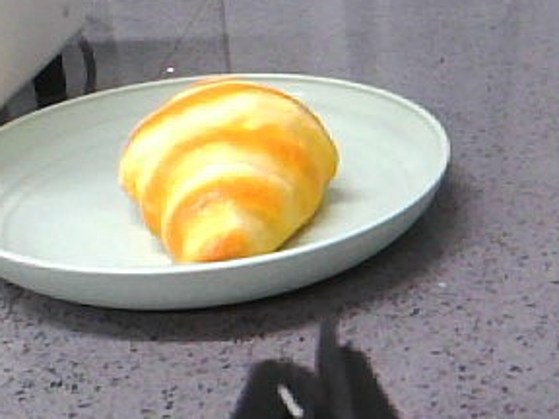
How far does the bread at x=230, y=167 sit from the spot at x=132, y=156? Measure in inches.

1.8

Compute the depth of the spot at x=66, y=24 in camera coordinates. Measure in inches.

20.5

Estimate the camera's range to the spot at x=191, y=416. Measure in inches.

10.6

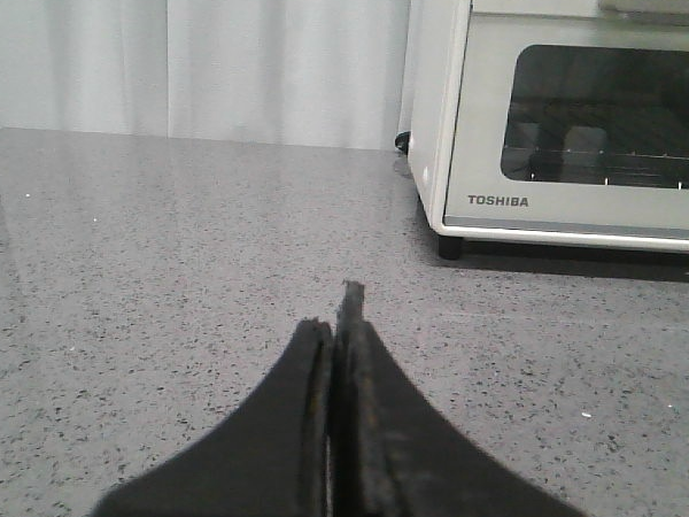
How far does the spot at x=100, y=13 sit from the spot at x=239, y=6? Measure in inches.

6.8

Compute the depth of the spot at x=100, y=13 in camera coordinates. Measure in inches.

26.9

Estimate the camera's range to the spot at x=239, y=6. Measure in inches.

26.7

